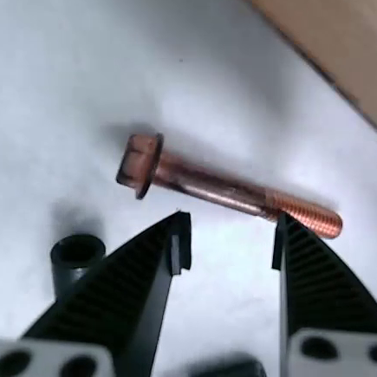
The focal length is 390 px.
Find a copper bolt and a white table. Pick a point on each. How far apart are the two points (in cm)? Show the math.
Copper bolt: pixel (228, 188), depth: about 12.5 cm
White table: pixel (30, 58), depth: about 11.4 cm
Offset across the image: about 7.0 cm
Depth offset = 12.5 - 11.4 = 1.1 cm
Total distance = sqrt(offset across the image^2 + depth offset^2) = sqrt(7.0^2 + 1.1^2) = 7.1 cm
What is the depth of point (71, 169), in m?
0.13
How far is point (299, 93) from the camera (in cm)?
11.7
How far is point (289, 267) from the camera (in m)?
0.10
